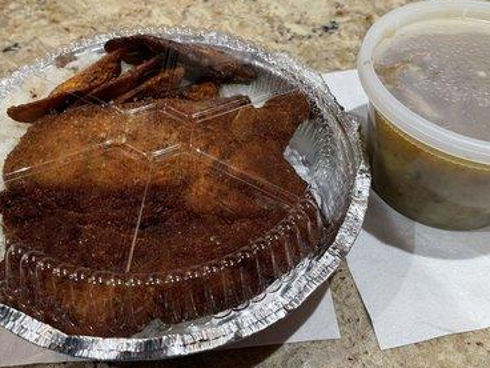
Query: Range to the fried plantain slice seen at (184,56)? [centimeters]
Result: Depth: 47.1 cm.
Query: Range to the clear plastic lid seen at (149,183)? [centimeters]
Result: Depth: 41.2 cm.
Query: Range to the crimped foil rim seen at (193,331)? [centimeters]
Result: Depth: 38.9 cm.
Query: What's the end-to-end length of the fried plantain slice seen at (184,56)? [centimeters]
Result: It's about 8.6 cm long.
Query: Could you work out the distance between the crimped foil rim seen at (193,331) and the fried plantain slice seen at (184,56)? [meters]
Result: I get 0.162 m.
